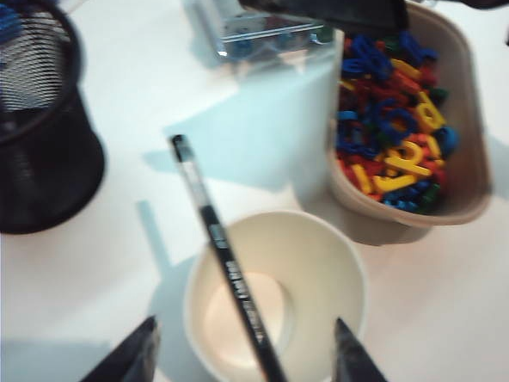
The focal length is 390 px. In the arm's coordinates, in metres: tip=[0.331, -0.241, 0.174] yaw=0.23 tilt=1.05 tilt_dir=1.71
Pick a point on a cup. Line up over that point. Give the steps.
Cup: at (303, 268)
Spot straight below the gripper: (221, 373)
Gap right in the image ≈ 0.038 m
Gap up in the image ≈ 0.052 m
Image right, in the arm's axes = (cos(yaw), sin(yaw)) = (cos(0.23), sin(0.23)) = (0.974, 0.228)
Image up, in the arm's axes = (-sin(yaw), cos(yaw)) = (-0.228, 0.974)
Move = gap right * image right + gap up * image up = 0.038 * (0.974, 0.228) + 0.052 * (-0.228, 0.974) = (0.025, 0.059) m
Target = tip + move = (0.331, -0.241) + (0.025, 0.059) = (0.356, -0.182) m
Distance to move = sqrt(0.025^2 + 0.059^2) = 0.064 m
Lined up to begin with (within 0.02 m)? 0.064 >= 0.02, so no
